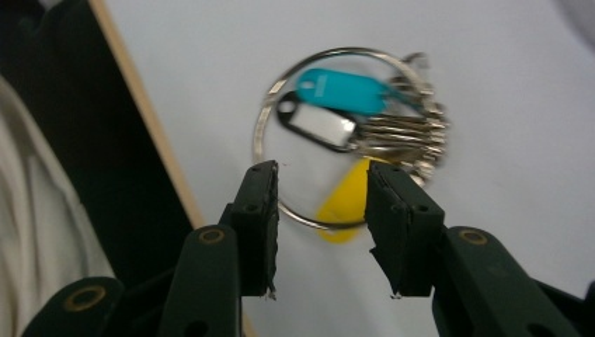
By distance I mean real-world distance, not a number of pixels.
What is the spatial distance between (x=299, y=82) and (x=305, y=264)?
3.76 inches

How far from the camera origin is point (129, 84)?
6.96 inches

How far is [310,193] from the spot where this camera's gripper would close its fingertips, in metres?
0.047

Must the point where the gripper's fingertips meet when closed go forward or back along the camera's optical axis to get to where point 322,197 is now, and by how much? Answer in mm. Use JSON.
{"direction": "forward", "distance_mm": 46}

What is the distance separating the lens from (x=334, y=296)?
0.499 feet

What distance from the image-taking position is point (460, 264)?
60 mm

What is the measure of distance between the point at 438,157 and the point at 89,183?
0.252m

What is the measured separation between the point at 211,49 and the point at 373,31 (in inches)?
3.63

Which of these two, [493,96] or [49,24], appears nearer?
[493,96]

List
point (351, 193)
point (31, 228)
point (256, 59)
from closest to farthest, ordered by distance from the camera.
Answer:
1. point (351, 193)
2. point (256, 59)
3. point (31, 228)

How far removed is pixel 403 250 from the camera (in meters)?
0.073

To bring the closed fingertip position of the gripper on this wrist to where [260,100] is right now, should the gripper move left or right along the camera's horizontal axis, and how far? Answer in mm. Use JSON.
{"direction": "left", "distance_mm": 29}

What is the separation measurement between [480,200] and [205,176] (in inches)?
5.65

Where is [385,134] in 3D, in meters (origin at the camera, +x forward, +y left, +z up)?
(0.151, -0.044, 0.017)

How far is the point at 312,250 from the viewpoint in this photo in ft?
0.509

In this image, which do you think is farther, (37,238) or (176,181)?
(37,238)

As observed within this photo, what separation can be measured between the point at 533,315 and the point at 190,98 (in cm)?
16.8

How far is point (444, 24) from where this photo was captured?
6.62 inches

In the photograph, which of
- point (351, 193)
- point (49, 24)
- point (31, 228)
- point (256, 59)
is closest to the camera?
point (351, 193)

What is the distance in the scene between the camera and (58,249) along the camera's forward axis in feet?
0.727

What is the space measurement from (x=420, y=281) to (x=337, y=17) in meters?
0.150

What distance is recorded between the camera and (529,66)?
0.533 feet

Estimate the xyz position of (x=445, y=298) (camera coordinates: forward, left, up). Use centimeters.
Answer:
(6.7, -3.3, -2.9)

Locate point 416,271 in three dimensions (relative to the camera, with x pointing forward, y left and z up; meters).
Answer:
(0.073, -0.029, -0.025)

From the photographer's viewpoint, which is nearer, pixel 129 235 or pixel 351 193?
pixel 351 193

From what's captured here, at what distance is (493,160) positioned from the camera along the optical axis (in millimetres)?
157

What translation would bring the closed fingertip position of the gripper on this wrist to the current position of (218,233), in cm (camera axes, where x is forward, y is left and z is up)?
(-4.3, 2.7, -0.8)
